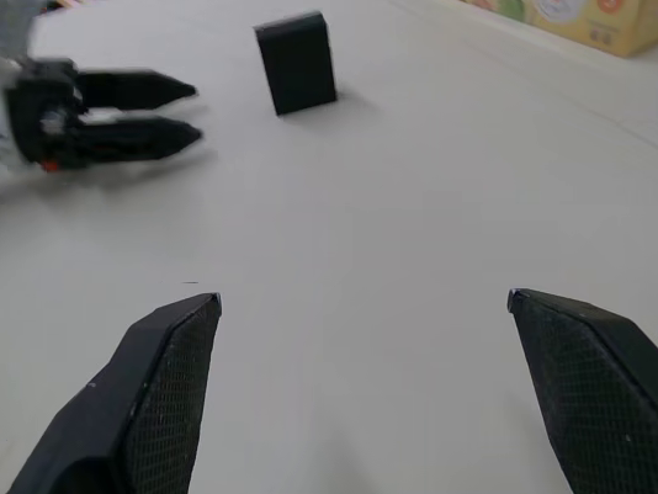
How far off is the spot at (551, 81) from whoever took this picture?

13.2 inches.

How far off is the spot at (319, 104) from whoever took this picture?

13.9 inches.

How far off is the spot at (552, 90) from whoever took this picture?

12.9 inches.

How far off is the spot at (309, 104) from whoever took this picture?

13.8 inches.

